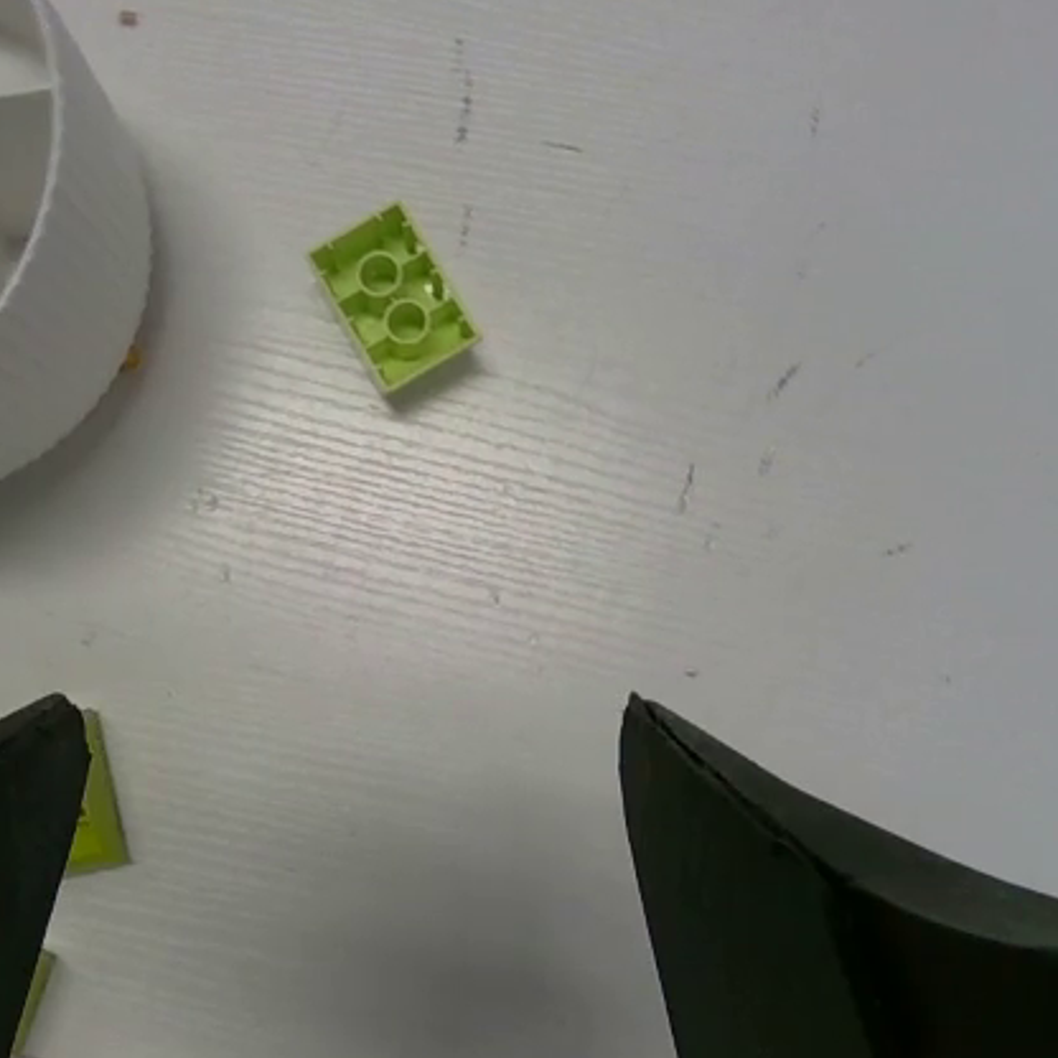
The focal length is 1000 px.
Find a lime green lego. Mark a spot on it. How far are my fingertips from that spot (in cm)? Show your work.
Where the fingertips would meet: at (350, 723), depth ≈ 14.9 cm
Lime green lego: at (405, 319), depth ≈ 28.7 cm
Forward = object depth − fingertip depth = 28.7 − 14.9 = 13.8 cm
Right of the fingertips ≈ 1.0 cm
Down from the fingertips ≈ -10.1 cm
Distance = √(forward² + right² + down²) = √(13.8² + 1.0² + (-10.1)²) = 17.1 cm
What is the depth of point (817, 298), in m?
0.297
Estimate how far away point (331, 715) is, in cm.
30.1
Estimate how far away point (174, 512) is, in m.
0.306
